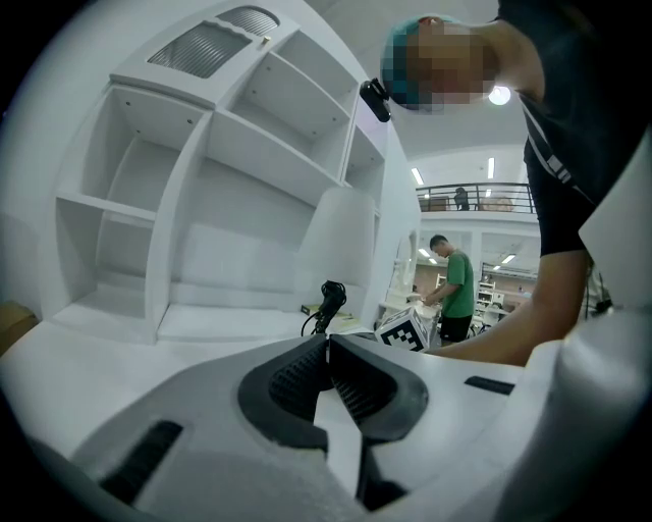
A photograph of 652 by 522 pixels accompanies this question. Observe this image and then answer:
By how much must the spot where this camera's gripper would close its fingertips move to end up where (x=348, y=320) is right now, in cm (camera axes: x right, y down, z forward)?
(8.5, 20.4, 51.7)

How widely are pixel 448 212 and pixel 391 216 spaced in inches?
130.51

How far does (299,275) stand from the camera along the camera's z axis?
0.700m

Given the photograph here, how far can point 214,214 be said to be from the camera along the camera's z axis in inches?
17.15

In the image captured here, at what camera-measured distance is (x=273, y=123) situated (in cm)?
50.0

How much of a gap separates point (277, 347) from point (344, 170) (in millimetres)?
547

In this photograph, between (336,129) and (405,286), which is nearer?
(336,129)

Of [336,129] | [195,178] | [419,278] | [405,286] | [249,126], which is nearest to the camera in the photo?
[249,126]

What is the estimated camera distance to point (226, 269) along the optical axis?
48.1cm

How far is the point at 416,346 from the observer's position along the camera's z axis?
0.634 ft

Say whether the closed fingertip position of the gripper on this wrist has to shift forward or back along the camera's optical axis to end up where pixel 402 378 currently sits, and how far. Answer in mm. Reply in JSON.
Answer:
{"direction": "back", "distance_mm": 61}

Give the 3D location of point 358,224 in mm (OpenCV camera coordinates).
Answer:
(54, -61, 259)

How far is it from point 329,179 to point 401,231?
1.336 m

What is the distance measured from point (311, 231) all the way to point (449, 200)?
507.8 centimetres

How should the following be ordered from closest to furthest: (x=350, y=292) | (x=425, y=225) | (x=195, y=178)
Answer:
(x=195, y=178) → (x=350, y=292) → (x=425, y=225)

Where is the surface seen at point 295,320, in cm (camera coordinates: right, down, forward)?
(-11.9, 23.3, 56.3)

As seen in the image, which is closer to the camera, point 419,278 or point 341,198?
point 341,198

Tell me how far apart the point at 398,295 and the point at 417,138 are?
5.202 metres

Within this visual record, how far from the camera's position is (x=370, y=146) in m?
0.601

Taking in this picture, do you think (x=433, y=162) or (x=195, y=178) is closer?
(x=195, y=178)

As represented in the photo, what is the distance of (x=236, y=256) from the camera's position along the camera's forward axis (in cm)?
50.5

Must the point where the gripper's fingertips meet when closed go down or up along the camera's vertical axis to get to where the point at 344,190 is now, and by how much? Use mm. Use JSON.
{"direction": "up", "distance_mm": 181}

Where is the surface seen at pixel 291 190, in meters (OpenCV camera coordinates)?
(-0.139, -0.279, 0.573)

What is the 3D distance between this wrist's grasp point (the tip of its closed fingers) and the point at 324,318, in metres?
0.177

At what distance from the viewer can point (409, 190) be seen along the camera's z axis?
1626 mm

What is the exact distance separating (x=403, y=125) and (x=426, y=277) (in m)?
5.304

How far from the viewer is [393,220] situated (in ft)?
4.404
